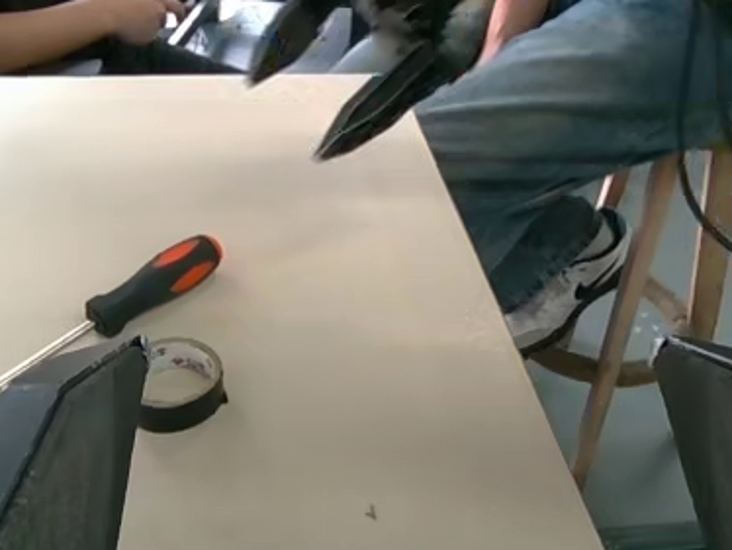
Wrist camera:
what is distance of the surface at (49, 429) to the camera 7.0 centimetres, roughly.
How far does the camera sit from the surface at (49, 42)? It's 100.5 centimetres away.
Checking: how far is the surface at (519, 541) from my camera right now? Approximately 30.9 centimetres.
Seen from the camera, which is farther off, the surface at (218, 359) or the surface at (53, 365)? The surface at (218, 359) is more distant.
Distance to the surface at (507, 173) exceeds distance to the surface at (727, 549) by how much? I'd say 80.7 centimetres.
